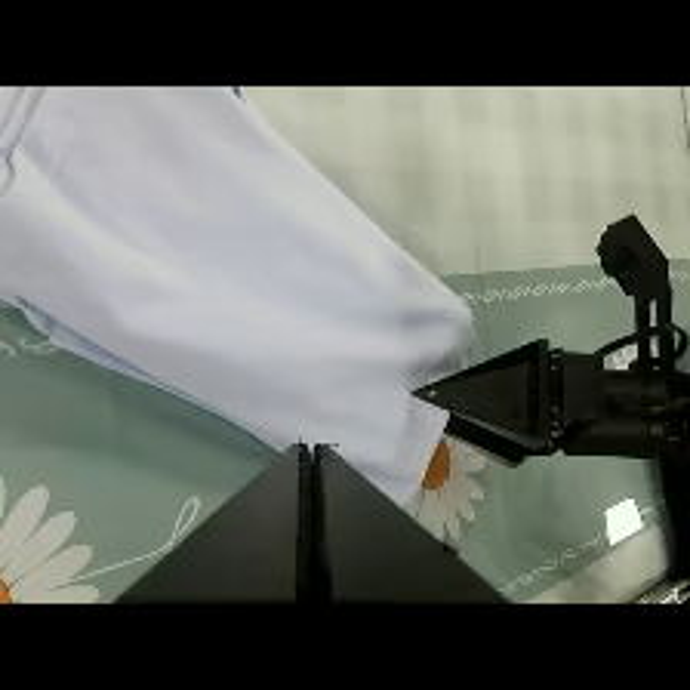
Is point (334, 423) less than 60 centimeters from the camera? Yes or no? Yes.
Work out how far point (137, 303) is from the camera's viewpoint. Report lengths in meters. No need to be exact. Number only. 0.38
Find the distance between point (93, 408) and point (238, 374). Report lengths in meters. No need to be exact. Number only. 0.08
